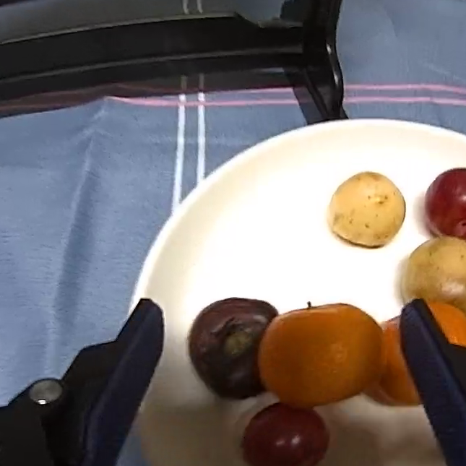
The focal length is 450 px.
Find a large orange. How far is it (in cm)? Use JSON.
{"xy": [316, 360], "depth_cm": 13.0}
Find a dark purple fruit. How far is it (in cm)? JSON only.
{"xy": [225, 346], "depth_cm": 16.3}
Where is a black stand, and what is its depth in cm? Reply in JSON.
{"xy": [78, 49], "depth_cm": 25.2}
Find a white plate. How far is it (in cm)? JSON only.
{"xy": [206, 193], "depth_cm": 20.8}
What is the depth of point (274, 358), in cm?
13.6
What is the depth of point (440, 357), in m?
0.09
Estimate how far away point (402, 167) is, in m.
0.25
